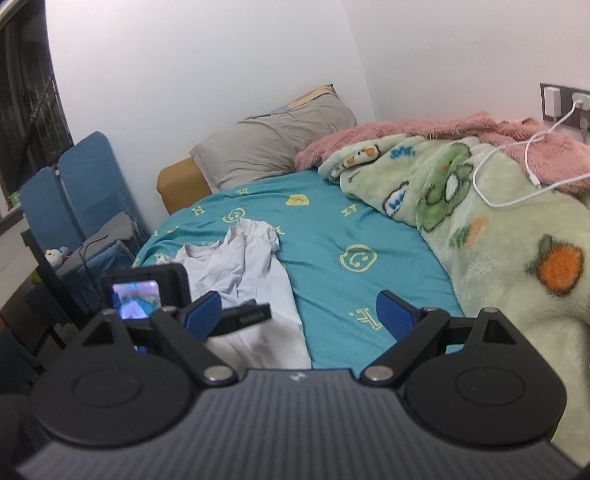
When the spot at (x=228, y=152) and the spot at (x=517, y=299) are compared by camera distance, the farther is the spot at (x=228, y=152).
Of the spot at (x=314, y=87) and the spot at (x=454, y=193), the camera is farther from the spot at (x=314, y=87).
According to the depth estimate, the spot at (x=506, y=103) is 52 cm from the camera.
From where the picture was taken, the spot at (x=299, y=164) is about 108 cm away.
